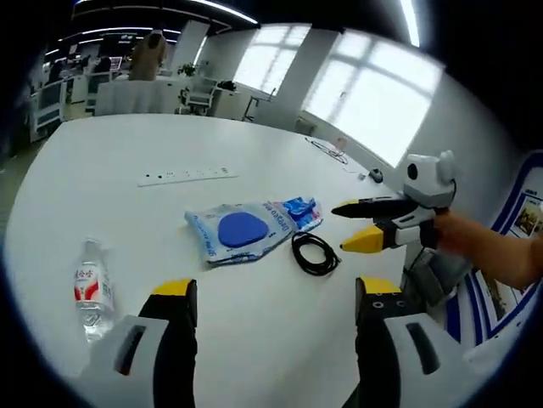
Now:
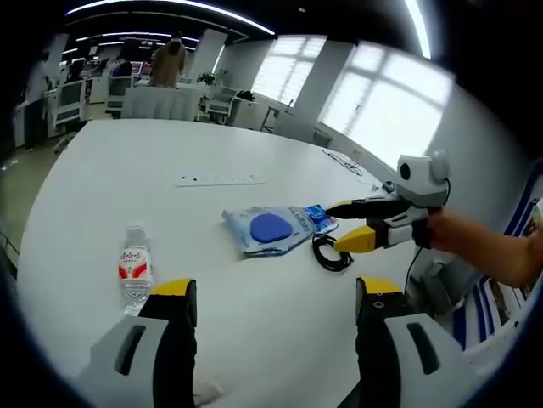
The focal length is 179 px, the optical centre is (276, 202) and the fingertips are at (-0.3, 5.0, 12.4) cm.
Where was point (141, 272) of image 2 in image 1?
[93, 293]
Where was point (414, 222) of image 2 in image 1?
[421, 222]
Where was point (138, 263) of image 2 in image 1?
[90, 283]
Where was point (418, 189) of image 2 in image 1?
[426, 189]
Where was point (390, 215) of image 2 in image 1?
[397, 215]
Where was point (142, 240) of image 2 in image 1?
[100, 252]
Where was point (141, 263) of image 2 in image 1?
[92, 283]
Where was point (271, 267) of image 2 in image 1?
[244, 276]
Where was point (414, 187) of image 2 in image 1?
[421, 187]
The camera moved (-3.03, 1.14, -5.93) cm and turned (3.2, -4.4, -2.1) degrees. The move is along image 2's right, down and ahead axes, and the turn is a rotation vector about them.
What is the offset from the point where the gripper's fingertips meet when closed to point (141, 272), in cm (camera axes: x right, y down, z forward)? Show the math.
In image 1: (93, 293)
Lens distortion: too large to triangulate
Estimated depth ≈ 16.4 cm
Right of the camera ≈ -16.9 cm
Down from the camera ≈ 8.9 cm
Offset = (right, down, depth) - fingertips = (-16.9, 8.9, 16.4) - (-0.3, 5.0, 12.4) = (-16.6, 3.9, 4.0) cm
Between the fingers? no
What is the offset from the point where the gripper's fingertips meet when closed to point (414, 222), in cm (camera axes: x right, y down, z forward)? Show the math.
In image 1: (421, 222)
Lens distortion: too large to triangulate
Estimated depth ≈ 16.5 cm
Right of the camera ≈ 16.4 cm
Down from the camera ≈ 2.4 cm
Offset = (right, down, depth) - fingertips = (16.4, 2.4, 16.5) - (-0.3, 5.0, 12.4) = (16.7, -2.6, 4.1) cm
Between the fingers? no
